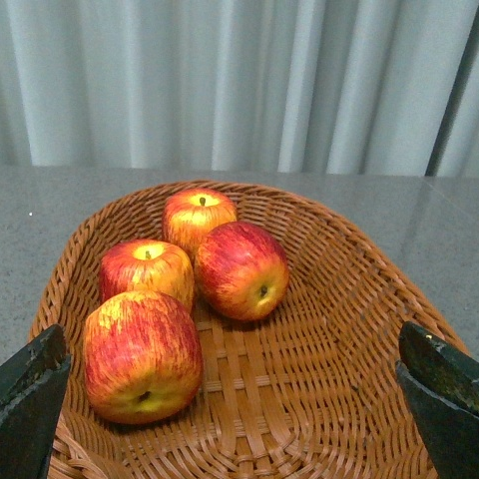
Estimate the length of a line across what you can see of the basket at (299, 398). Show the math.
Actual span ≈ 24.0 cm
Opposite edges: (30, 329), (452, 329)
Span in the image = 452 − 30 = 422 px
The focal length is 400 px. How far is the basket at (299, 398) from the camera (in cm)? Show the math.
Depth = focal length × actual span / span in the image = 400 × 24.0 / 422 = 22.7 cm
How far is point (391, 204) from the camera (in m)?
0.549
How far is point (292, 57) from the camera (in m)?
0.578
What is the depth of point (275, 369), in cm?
27.2
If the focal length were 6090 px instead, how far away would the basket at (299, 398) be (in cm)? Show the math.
Depth = focal length × actual span / span in the image = 6090 × 24.0 / 422 = 346.4 cm
